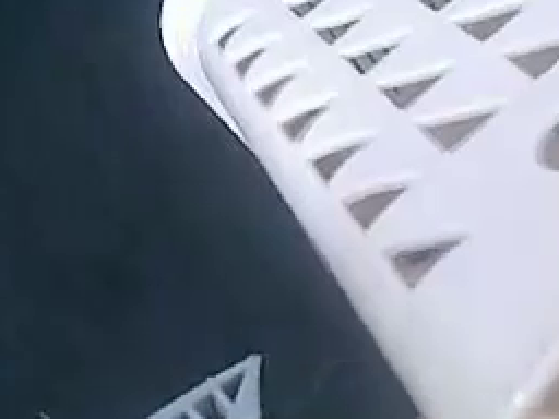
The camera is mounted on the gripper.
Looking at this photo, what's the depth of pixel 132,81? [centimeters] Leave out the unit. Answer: 28.6
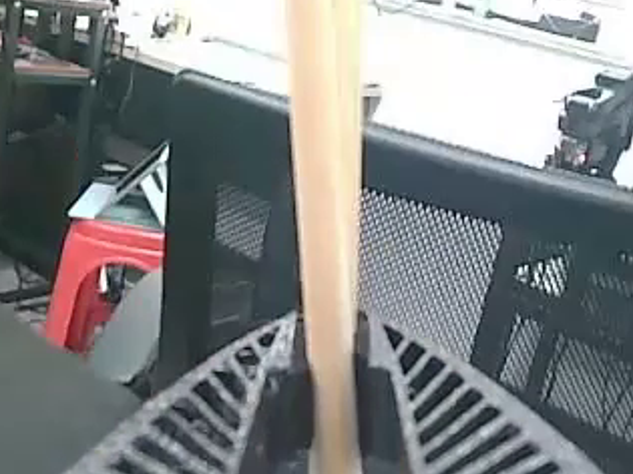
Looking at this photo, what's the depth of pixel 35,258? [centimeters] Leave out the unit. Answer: 240.7
